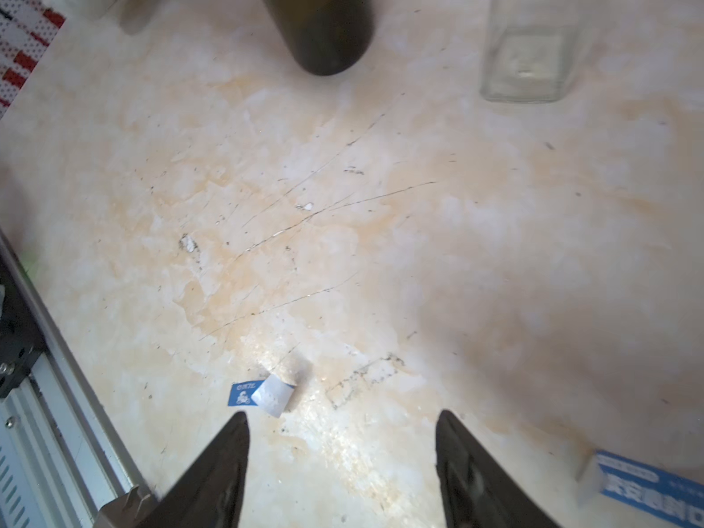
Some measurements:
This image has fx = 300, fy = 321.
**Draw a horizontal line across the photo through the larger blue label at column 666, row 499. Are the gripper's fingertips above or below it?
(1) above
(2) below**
1

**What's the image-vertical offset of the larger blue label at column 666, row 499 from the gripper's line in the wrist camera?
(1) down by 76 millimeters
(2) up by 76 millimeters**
1

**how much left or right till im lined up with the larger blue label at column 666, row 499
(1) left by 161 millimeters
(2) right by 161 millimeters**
2

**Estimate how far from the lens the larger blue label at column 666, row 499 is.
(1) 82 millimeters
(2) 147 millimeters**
2

